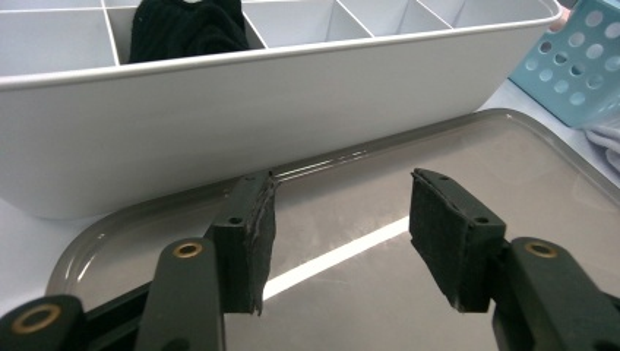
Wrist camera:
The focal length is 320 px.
* **point (397, 209) vs point (84, 155) nearer camera:** Point (84, 155)
* **point (512, 299) z-depth:** 64 mm
* **point (461, 335) vs point (478, 82) nearer:** Point (461, 335)
* **depth reading for point (473, 22):** 242 mm
* **estimated depth of point (133, 201):** 141 mm
